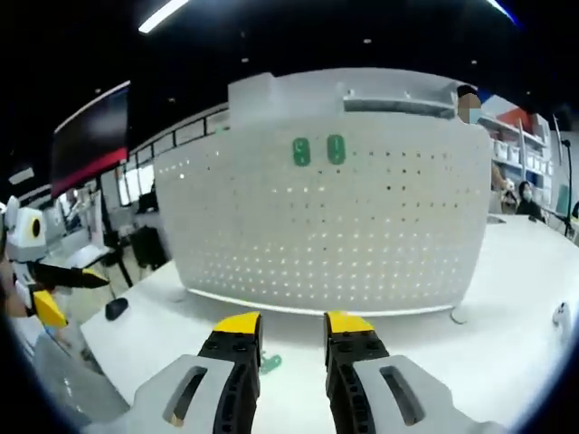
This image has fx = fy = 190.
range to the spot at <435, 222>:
25 centimeters.
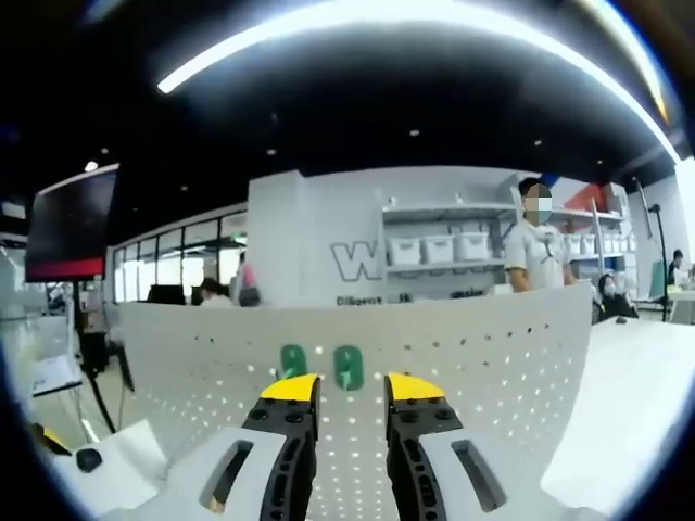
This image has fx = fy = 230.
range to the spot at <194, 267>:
360 centimeters.
